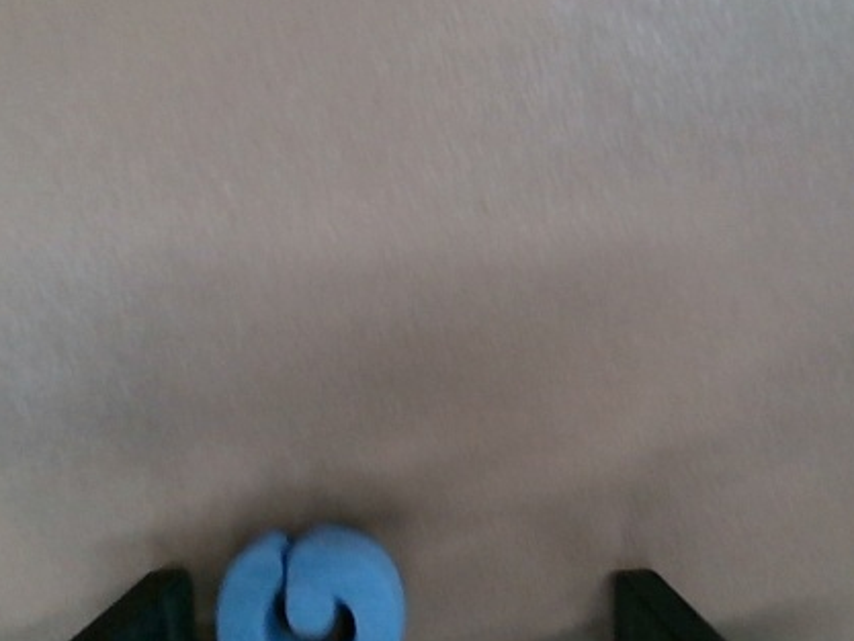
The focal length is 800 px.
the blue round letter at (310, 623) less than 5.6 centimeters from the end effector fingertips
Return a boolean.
True
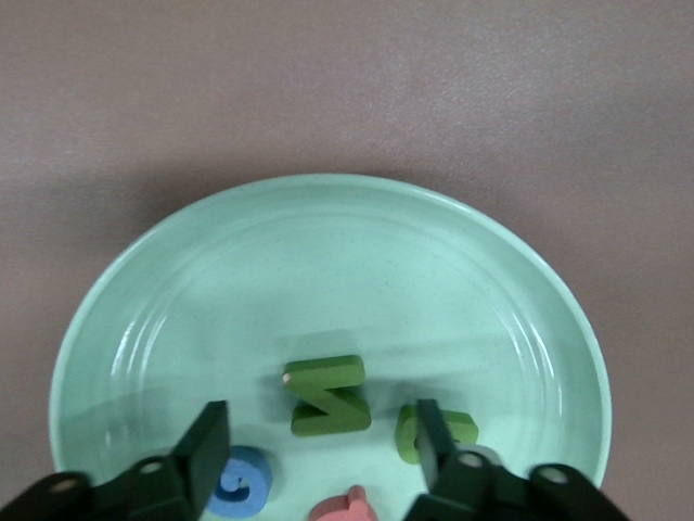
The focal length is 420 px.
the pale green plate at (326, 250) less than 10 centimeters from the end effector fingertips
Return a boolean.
True
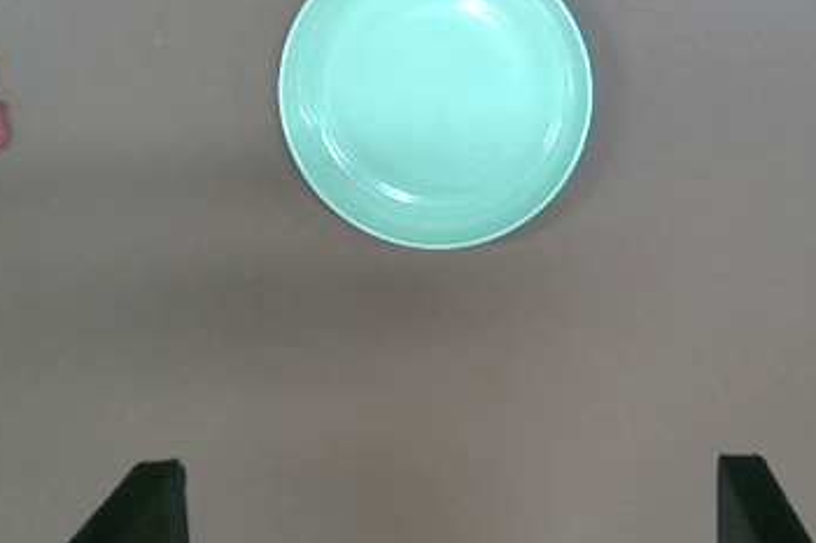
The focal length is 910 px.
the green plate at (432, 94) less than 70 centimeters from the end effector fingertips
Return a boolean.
True
